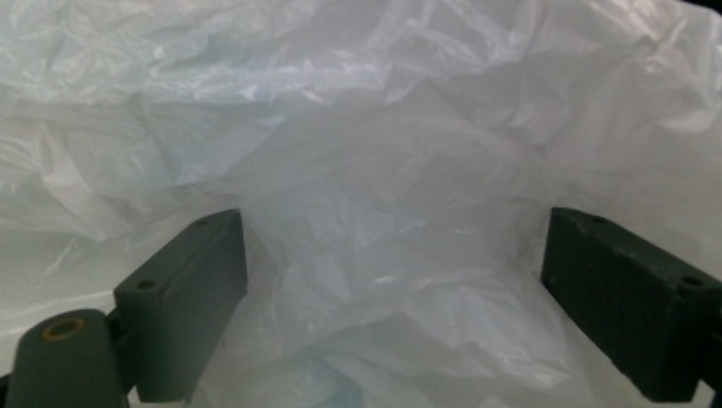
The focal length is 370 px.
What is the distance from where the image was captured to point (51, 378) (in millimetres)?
48

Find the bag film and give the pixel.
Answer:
[383,162]

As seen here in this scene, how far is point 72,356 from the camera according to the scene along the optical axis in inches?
2.02

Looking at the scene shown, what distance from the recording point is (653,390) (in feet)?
0.219

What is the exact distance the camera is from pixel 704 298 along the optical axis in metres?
0.061

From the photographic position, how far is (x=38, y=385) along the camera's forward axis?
0.154ft

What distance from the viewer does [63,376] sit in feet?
0.159

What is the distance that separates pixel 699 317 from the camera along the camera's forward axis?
6.2 cm

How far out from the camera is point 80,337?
5.5cm
